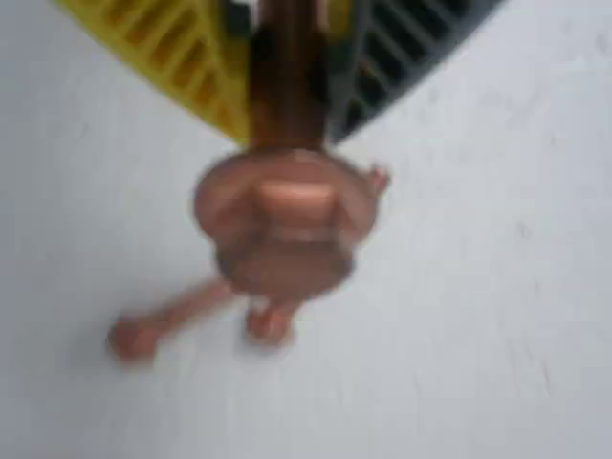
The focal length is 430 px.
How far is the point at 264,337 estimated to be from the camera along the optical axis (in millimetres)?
292

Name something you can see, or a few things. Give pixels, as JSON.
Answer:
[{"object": "bolt", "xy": [284, 218]}]
